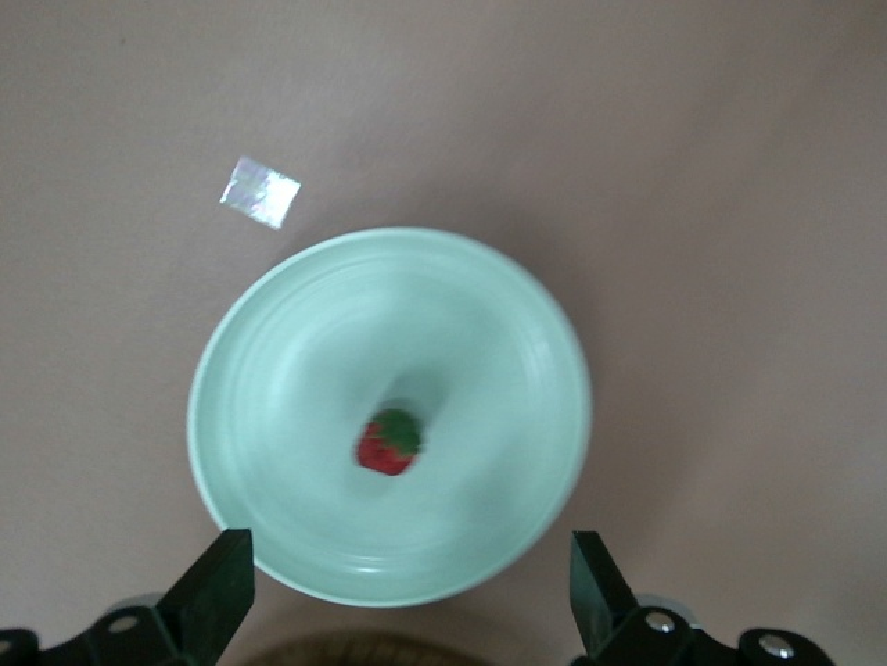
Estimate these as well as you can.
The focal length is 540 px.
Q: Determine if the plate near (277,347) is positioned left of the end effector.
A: Yes
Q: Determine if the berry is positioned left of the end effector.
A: Yes
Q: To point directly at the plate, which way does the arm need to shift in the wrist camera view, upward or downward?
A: Up
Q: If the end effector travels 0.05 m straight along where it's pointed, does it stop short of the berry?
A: Yes
